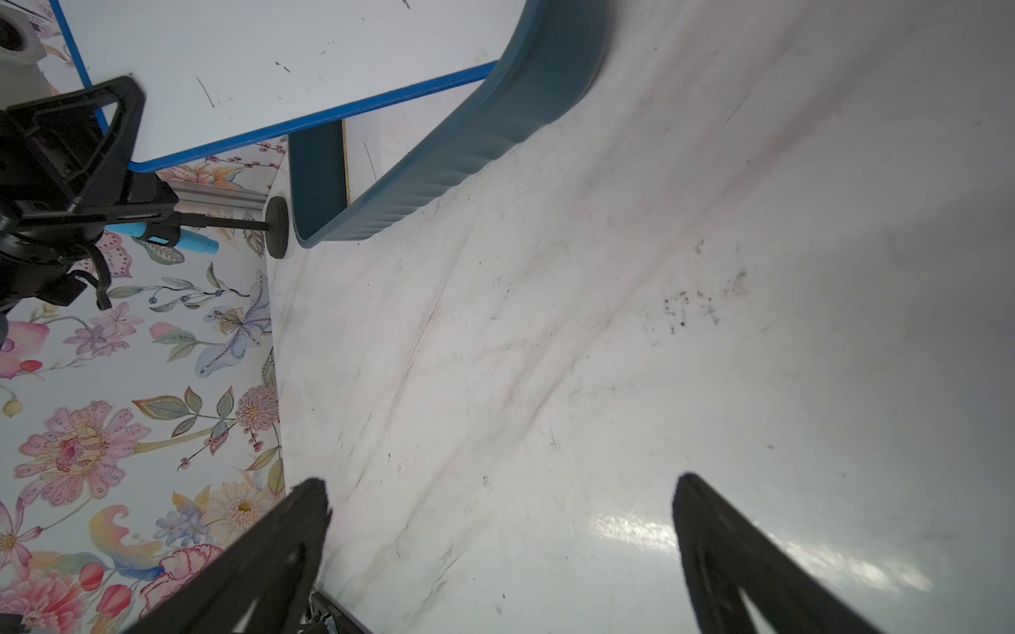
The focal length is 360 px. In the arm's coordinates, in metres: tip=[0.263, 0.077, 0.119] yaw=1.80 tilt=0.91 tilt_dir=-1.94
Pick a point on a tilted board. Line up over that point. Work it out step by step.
Tilted board: pixel (275, 49)
Spot straight below the gripper: (667, 418)
Error right in the picture ~ -0.162 m
Error up in the picture ~ 0.183 m
Picture right, in the arm's axes = (cos(yaw), sin(yaw)) = (cos(1.80), sin(1.80)) = (-0.227, 0.974)
Picture up, in the arm's axes = (-sin(yaw), cos(yaw)) = (-0.974, -0.227)
Move = error right * picture right + error up * picture up = -0.162 * (-0.227, 0.974) + 0.183 * (-0.974, -0.227) = (-0.141, -0.199) m
Target = tip + move = (0.263, 0.077) + (-0.141, -0.199) = (0.122, -0.122) m
Length of the move = sqrt((-0.141)**2 + (-0.199)**2) = 0.244 m
Lined up before moving (within 0.02 m)? 0.244 >= 0.02, so no
